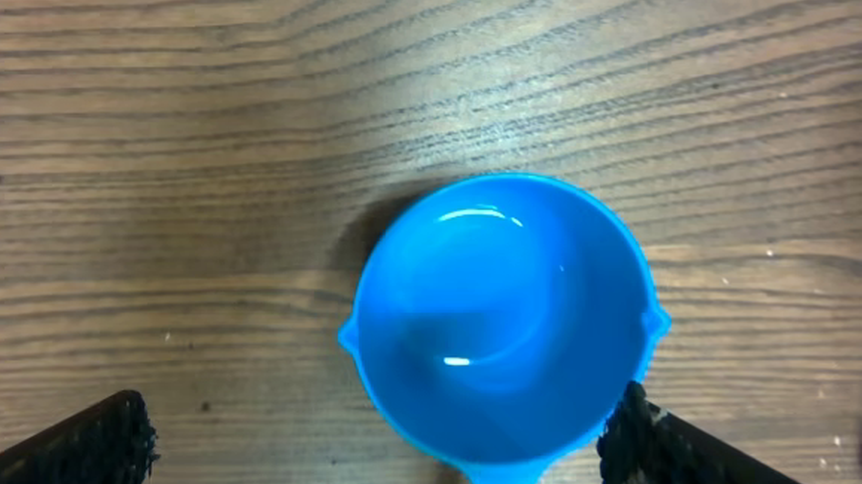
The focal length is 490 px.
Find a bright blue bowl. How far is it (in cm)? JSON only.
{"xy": [506, 326], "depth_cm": 18.2}
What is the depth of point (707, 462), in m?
0.070
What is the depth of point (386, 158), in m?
0.176
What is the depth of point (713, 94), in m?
0.175
